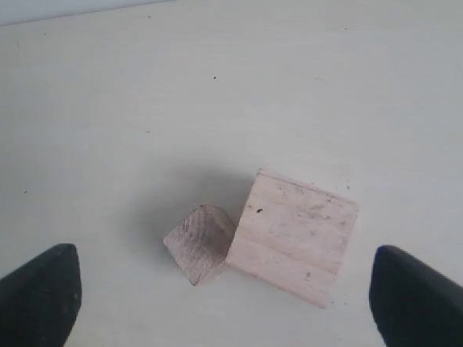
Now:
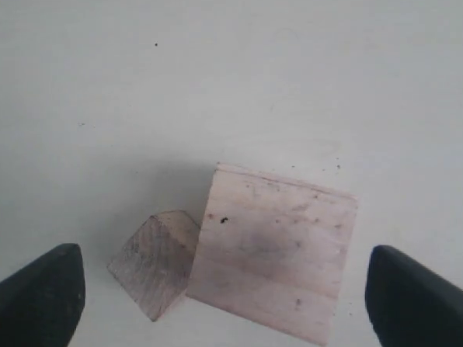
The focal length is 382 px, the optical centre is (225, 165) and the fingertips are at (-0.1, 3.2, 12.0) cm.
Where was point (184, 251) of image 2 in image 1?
[223, 235]
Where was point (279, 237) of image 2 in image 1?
[299, 227]
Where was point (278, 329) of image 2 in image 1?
[290, 293]
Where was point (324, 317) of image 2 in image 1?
[325, 287]
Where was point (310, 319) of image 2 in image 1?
[315, 287]
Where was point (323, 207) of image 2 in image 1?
[333, 208]
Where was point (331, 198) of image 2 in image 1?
[340, 202]
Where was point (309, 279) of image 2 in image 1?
[318, 259]
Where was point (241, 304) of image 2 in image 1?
[265, 273]
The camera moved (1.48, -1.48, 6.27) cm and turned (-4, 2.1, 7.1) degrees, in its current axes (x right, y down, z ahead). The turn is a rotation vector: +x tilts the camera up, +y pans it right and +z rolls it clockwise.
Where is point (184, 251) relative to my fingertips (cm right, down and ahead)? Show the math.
Same point in image 1: (223, 235)
Lens distortion: small
With the camera's turn undone = (223, 235) rotated by (4, -2.1, -7.1) degrees = (216, 208)
Parallax in y = 208 - 251 = -43 px
Pixels from centre = 208 - 165 = 43 px
Depth = (focal length · move down - pixels from centre · move ahead) / parallax = (382 · (-1.48) - 43 · 6.27) / (-43) = (-565.36 - 269.61) / (-43) = -834.97 / (-43) = 19.4 cm
Right of the camera = (x - centre x) · depth / focal length = (184 - 225) · 19.4 / 382 = -2.1 cm
Down from the camera = (y - centre y) · depth / focal length = (251 - 165) · 19.4 / 382 = 4.4 cm
From the fingertips = (right, down, depth) - fingertips = (-2.1, 4.4, 19.4) - (-0.1, 3.2, 12.0) = (-2.0, 1.2, 7.4) cm
Would the fingertips close on that exact spot? no
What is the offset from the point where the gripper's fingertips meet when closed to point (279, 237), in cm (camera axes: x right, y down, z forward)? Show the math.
Same point in image 1: (299, 227)
Lens distortion: small
With the camera's turn undone = (299, 227) rotated by (4, -2.1, -7.1) degrees = (289, 191)
Parallax in y = 191 - 237 = -46 px
Pixels from centre = 191 - 165 = 26 px
Depth = (focal length · move down - pixels from centre · move ahead) / parallax = (382 · (-1.48) - 26 · 6.27) / (-46) = (-565.36 - 163.02) / (-46) = -728.38 / (-46) = 15.8 cm
Right of the camera = (x - centre x) · depth / focal length = (279 - 225) · 15.8 / 382 = 2.2 cm
Down from the camera = (y - centre y) · depth / focal length = (237 - 165) · 15.8 / 382 = 3.0 cm
From the fingertips = (right, down, depth) - fingertips = (2.2, 3.0, 15.8) - (-0.1, 3.2, 12.0) = (2.3, -0.2, 3.8) cm
Would the fingertips close on that exact spot? no
